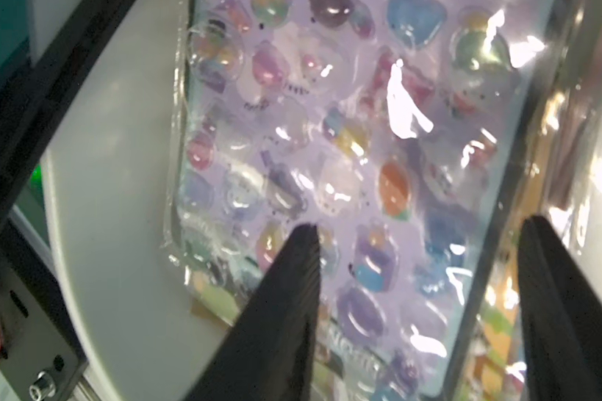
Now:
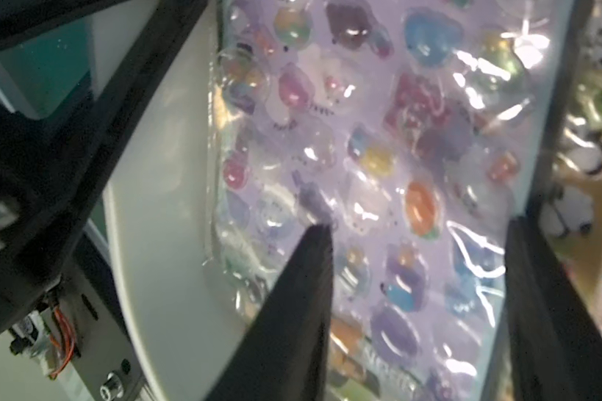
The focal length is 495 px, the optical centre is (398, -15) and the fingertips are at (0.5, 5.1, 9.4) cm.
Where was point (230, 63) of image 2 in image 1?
[201, 40]
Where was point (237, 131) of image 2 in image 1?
[205, 110]
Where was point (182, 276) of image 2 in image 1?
[132, 256]
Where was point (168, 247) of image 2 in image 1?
[115, 222]
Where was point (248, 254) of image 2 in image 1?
[210, 236]
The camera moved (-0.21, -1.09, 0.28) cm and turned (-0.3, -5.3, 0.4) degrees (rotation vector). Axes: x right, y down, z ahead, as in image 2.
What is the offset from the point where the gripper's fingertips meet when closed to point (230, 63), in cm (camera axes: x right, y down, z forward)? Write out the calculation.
Match in image 1: (201, 40)
Lens distortion: small, but non-square pixels can throw off triangulation
Depth by eye ≈ 14.0 cm
Right of the camera = (x − centre x) × depth ÷ focal length = (230 − 398) × 14.0 ÷ 495 = -4.8 cm
Down from the camera = (y − centre y) × depth ÷ focal length = (63 − (-15)) × 14.0 ÷ 495 = 2.2 cm
From the fingertips = (right, down, depth) − fingertips = (-4.8, 2.2, 14.0) − (0.5, 5.1, 9.4) = (-5.3, -2.9, 4.6) cm
Would the fingertips close on that exact spot? no
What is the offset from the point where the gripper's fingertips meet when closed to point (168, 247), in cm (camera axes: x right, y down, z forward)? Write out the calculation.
Match in image 1: (115, 222)
Lens distortion: small
Corrected for the turn = (115, 222) rotated by (0.3, 5.3, -0.4) degrees = (175, 210)
Parallax in y = 210 − 247 = -37 px
Pixels from centre = 210 − (-15) = 225 px
Depth = (focal length × move down − pixels from centre × move ahead) ÷ parallax = (495 × (-1.09) − 225 × 0.28) ÷ (-37) = (-539.55 − 63) ÷ (-37) = -602.55 ÷ (-37) = 16.3 cm
Right of the camera ≈ -7.6 cm
Down from the camera ≈ 8.1 cm
From the fingertips = (right, down, depth) − fingertips = (-7.6, 8.1, 16.3) − (0.5, 5.1, 9.4) = (-8.1, 3.0, 6.9) cm
Would the fingertips close on that exact spot? no
